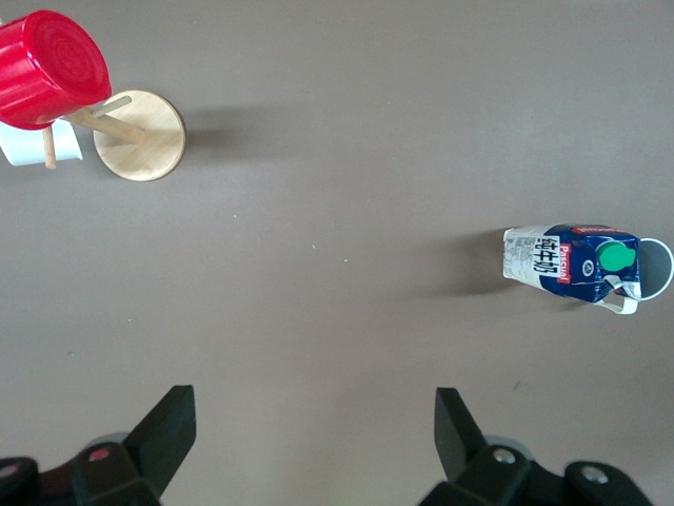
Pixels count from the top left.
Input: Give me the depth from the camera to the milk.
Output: Roughly 463mm.
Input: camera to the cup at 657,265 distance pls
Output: Roughly 542mm.
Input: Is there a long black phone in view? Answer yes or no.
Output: No.
